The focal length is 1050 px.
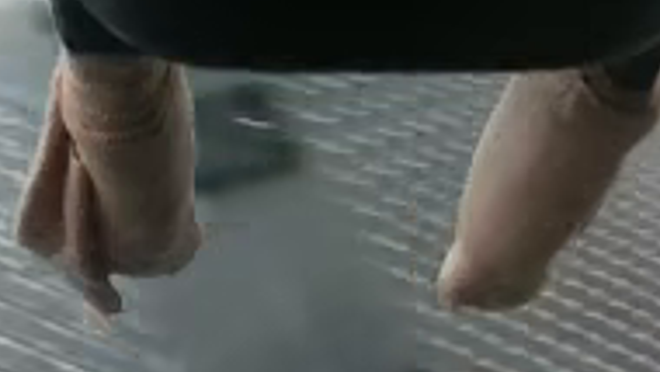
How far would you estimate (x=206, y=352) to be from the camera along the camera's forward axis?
0.454 m

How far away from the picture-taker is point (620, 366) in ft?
1.834

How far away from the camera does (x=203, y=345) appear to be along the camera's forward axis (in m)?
0.456

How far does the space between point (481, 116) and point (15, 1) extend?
269 mm

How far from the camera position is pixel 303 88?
56.5 centimetres

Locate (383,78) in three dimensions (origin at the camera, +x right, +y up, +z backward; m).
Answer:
(0.030, 0.061, -0.598)

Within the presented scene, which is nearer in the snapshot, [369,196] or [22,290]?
[22,290]

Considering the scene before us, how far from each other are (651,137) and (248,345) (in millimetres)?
332

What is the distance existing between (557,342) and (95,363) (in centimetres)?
24.4

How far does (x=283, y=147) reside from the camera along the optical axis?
535mm

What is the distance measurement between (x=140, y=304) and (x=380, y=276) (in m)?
0.126

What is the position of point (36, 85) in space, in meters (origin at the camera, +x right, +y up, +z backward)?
(-0.138, 0.048, -0.491)

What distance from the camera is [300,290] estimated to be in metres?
0.495

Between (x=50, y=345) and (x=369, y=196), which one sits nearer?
(x=50, y=345)

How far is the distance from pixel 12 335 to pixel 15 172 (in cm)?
7.9

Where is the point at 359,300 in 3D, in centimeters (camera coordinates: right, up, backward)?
(1.4, -5.5, -50.7)

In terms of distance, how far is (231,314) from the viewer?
0.471m

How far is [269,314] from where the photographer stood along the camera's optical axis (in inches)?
18.89

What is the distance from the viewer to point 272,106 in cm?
54.6

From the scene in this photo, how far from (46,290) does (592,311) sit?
292 millimetres
